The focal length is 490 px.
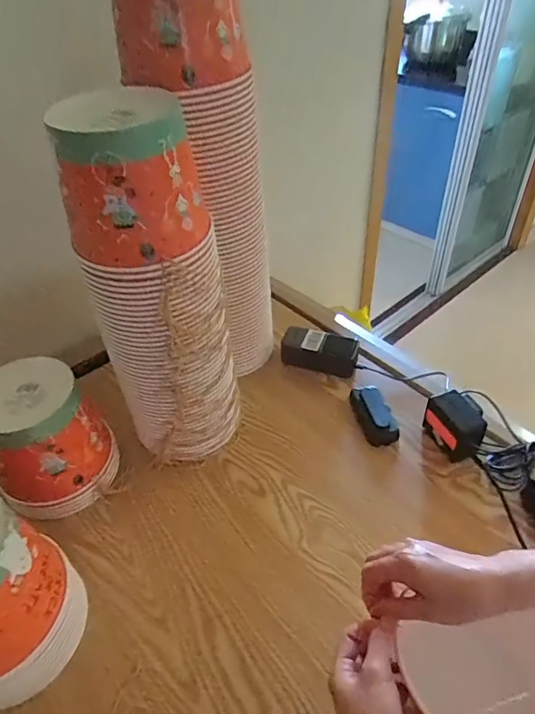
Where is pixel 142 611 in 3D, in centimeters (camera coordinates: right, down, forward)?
(-14.8, 30.1, 58.2)

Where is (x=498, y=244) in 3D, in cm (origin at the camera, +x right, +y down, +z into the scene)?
(111.2, -54.2, 237.1)

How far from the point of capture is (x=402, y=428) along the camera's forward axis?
764mm

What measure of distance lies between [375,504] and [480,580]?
0.270 m

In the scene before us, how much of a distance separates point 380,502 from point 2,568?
45.4 cm

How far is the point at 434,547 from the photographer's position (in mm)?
446

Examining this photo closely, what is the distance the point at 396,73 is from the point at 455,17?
0.332 metres

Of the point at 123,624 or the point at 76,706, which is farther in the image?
the point at 123,624

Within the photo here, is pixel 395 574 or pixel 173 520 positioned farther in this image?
pixel 173 520

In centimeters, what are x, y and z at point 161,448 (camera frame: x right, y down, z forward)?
(-15.5, 13.4, 72.1)

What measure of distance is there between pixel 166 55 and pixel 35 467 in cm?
51.0

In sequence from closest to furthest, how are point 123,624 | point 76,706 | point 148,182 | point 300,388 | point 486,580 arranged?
point 486,580, point 148,182, point 76,706, point 123,624, point 300,388

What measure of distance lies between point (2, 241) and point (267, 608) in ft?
2.234

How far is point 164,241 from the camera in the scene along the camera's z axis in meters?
0.504

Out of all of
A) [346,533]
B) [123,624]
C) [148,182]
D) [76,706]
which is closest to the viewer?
[148,182]

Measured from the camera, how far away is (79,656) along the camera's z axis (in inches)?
21.62

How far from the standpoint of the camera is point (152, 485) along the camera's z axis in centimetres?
70.2

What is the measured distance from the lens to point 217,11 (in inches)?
20.61

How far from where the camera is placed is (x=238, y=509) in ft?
2.209

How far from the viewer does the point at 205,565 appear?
619mm

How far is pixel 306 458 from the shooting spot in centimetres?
73.2

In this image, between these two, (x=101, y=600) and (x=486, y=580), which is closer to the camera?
(x=486, y=580)

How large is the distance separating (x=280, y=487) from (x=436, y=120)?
81.89 inches
